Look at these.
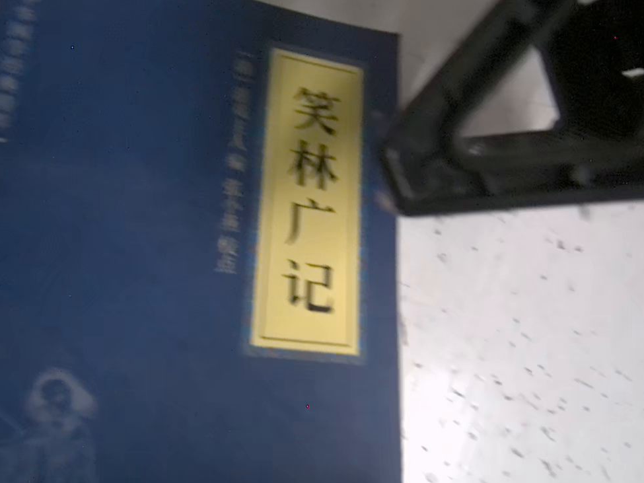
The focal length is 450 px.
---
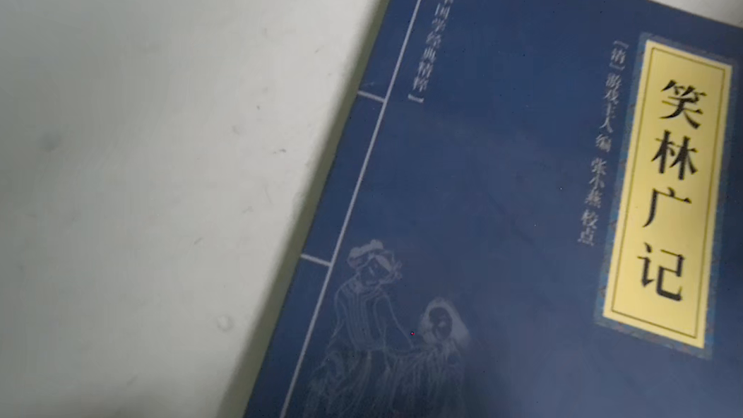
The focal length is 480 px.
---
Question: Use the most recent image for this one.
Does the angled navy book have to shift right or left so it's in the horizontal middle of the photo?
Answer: Left.

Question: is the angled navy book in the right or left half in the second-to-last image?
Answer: Left.

